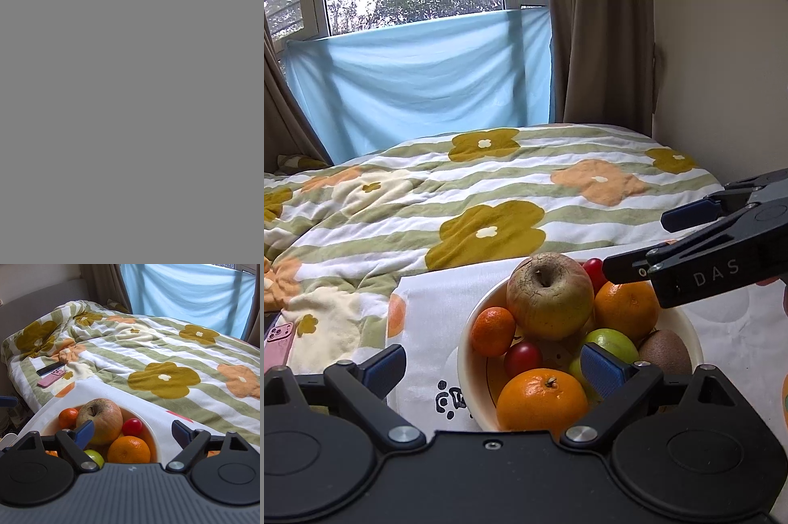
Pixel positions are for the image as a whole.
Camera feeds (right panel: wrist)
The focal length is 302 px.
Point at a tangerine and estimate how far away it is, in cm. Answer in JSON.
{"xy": [493, 330], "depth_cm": 22.2}
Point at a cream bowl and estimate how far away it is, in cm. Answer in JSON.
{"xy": [465, 363], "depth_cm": 21.6}
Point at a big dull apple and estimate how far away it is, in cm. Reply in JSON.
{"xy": [550, 296], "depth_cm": 21.8}
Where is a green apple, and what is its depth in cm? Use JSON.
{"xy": [614, 340], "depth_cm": 20.0}
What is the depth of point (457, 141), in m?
1.071
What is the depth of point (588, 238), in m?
0.633
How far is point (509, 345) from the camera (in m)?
0.226
